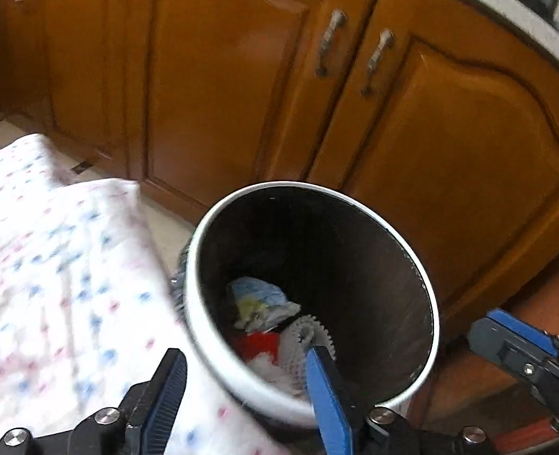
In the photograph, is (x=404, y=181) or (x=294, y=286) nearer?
(x=294, y=286)

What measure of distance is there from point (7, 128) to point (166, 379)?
1524 millimetres

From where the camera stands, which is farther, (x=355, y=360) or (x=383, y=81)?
(x=383, y=81)

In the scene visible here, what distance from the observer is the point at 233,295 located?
329mm

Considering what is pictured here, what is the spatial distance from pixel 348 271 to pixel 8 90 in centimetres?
138.3

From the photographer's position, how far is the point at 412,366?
221 millimetres

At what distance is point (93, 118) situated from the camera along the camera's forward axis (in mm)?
750

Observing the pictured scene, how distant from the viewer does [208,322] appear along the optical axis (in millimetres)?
174

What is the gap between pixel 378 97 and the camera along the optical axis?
44.0 cm

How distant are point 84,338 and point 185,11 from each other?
0.547m

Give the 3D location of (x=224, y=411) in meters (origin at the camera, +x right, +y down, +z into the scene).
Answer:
(-0.030, 0.106, 0.165)

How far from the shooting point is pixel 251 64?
19.42 inches

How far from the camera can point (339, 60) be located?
426mm

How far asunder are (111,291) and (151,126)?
0.582 m

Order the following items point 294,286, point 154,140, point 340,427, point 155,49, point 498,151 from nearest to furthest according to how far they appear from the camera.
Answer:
point 340,427 → point 294,286 → point 498,151 → point 155,49 → point 154,140

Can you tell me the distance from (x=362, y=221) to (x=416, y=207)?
0.265m

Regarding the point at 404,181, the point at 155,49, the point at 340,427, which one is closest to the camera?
the point at 340,427

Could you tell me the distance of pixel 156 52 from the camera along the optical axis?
550mm

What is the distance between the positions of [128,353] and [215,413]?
0.215ft

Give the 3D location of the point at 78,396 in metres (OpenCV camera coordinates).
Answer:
(-0.119, 0.098, 0.147)

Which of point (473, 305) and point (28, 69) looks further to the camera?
point (28, 69)

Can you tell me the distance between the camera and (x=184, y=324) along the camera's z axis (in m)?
0.197

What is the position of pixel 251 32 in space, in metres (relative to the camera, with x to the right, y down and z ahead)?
(-0.036, -0.315, 0.456)
